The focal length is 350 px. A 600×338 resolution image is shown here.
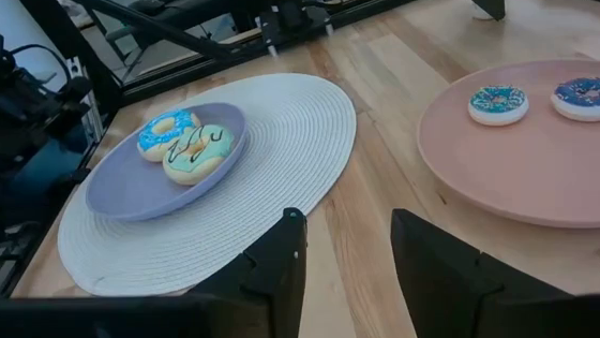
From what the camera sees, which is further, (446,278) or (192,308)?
(446,278)

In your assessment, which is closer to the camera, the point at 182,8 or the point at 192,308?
the point at 192,308

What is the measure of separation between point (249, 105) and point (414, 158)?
0.259m

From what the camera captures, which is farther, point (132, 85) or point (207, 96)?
point (132, 85)

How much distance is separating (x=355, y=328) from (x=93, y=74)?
0.605m

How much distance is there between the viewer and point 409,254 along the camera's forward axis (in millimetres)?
88

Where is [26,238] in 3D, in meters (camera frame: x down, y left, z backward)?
(0.079, 0.310, -0.406)

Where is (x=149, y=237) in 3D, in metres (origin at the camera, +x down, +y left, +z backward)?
(0.066, 0.144, -0.341)

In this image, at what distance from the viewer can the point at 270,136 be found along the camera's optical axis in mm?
409

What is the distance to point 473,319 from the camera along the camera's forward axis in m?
0.060

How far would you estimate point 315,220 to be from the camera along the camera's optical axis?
293 millimetres

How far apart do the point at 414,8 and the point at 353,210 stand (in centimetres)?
45.3

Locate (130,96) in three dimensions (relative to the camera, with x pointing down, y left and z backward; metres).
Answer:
(-0.132, 0.306, -0.636)

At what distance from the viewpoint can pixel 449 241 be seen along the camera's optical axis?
3.11 inches

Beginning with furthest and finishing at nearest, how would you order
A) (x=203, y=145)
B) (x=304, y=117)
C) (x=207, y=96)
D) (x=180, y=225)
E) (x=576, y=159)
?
(x=207, y=96), (x=304, y=117), (x=203, y=145), (x=180, y=225), (x=576, y=159)

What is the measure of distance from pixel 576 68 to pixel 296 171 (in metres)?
0.275

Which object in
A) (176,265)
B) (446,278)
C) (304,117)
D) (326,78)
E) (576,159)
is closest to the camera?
(446,278)

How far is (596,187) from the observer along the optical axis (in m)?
0.224

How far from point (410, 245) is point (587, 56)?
0.395 m

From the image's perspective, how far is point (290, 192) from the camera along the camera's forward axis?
0.325 m

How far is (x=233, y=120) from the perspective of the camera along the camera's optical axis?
0.434 meters

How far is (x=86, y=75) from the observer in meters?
0.584

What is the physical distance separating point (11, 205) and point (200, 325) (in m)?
0.534
